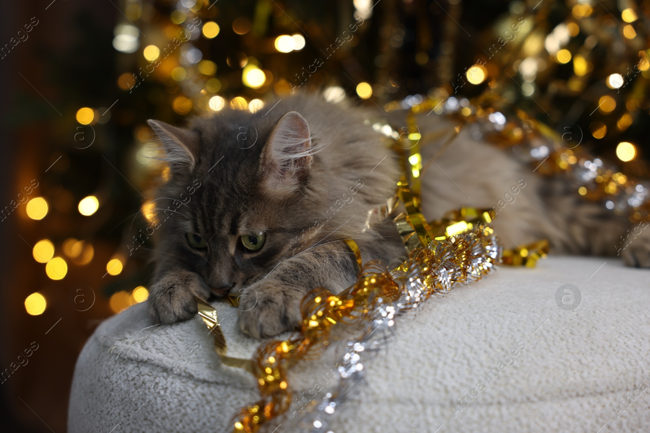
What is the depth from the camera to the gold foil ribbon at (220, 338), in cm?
52.5
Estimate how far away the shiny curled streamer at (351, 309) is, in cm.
53.0
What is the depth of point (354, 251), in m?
0.592
